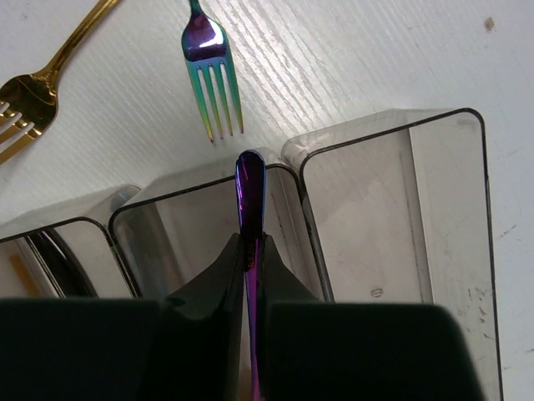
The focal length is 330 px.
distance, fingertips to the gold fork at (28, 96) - 13.6 centimeters.
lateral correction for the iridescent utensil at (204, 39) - Left.
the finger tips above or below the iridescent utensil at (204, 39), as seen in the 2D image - Below.
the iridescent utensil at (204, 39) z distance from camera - 16.4 centimeters.
